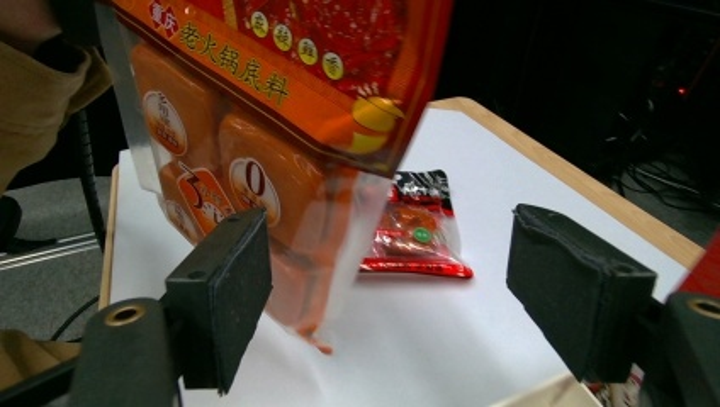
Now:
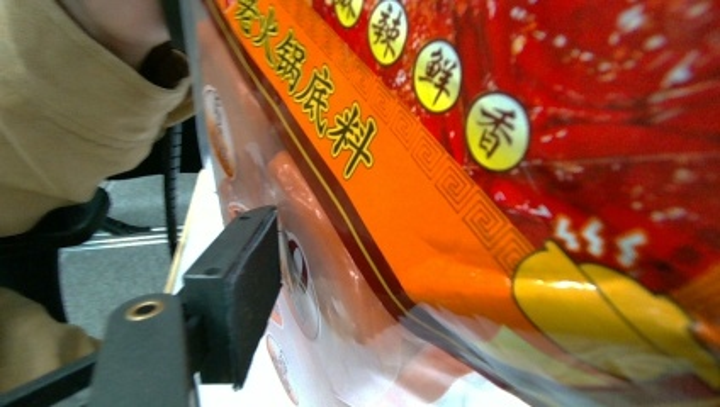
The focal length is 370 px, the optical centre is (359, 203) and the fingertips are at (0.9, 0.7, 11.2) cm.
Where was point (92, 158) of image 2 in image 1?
[4, 149]
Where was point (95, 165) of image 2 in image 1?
[7, 157]
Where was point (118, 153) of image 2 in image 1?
[28, 141]
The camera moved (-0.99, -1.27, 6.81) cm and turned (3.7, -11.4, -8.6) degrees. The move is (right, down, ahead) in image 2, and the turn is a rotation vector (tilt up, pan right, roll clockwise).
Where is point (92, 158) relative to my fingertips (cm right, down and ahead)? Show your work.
Same point in image 1: (4, 149)
Lens distortion: small
With the camera's turn undone = (4, 149) rotated by (-3.7, 11.4, 8.6) degrees = (134, 140)
Parallax in x = 134 - 92 = 42 px
Pixels from centre = 134 - 359 = -225 px
Depth = (focal length × move right - pixels from centre × move ahead) / parallax = (370 × (-0.99) - (-225) × 6.81) / 42 = (-366.3 - (-1532.25)) / 42 = 1165.95 / 42 = 27.8 cm
Right of the camera ≈ -20.2 cm
Down from the camera ≈ -3.4 cm
Offset = (right, down, depth) - fingertips = (-20.2, -3.4, 27.8) - (0.9, 0.7, 11.2) = (-21.1, -4.1, 16.6) cm
If I closed now, would that point be between the fingertips? no
